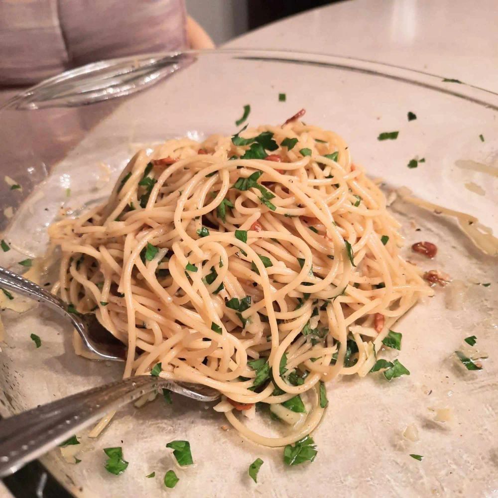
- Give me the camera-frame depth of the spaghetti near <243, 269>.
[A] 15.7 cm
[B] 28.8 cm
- B
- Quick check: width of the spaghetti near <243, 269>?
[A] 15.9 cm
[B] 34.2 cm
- A
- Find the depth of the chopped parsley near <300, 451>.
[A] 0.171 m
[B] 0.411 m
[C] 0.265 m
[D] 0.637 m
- C
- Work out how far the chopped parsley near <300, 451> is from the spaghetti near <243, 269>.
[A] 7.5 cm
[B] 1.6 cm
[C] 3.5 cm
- A
